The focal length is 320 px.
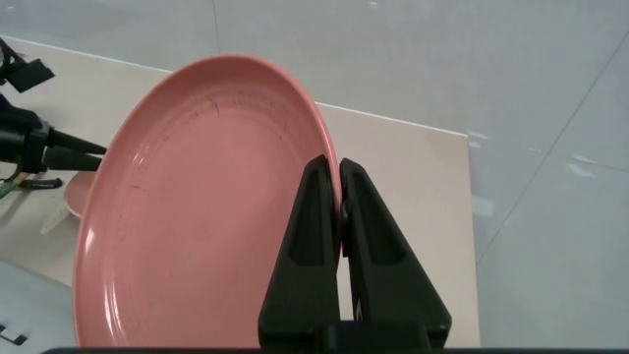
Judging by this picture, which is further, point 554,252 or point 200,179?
point 554,252

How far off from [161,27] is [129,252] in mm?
769

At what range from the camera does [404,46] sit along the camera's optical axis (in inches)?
24.67

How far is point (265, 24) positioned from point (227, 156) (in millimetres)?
597

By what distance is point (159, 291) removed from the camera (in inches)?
7.34

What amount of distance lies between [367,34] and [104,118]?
1.807ft

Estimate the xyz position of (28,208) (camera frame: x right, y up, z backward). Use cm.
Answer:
(-40.6, -4.6, -45.7)

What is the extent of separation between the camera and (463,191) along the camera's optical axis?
1.672 ft

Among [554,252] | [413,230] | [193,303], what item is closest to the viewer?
[193,303]

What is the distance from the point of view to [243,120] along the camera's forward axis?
188 millimetres

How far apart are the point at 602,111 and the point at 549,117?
81mm

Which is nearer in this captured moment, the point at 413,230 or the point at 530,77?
the point at 413,230

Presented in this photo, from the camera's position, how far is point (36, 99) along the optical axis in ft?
2.248

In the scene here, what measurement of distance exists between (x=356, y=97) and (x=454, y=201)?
34.7cm

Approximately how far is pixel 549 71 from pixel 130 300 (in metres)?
0.715

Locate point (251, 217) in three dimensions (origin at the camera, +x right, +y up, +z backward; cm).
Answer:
(-3.2, -2.2, -17.3)

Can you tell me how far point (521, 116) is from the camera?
640 millimetres

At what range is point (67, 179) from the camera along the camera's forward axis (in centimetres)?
50.3

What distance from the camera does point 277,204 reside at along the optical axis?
16.5 centimetres

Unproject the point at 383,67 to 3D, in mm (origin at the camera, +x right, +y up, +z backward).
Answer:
(154, 231, -667)

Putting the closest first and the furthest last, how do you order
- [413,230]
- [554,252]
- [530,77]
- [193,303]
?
[193,303] < [413,230] < [530,77] < [554,252]

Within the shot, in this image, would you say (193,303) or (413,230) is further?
(413,230)

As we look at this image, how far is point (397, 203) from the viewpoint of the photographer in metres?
0.488
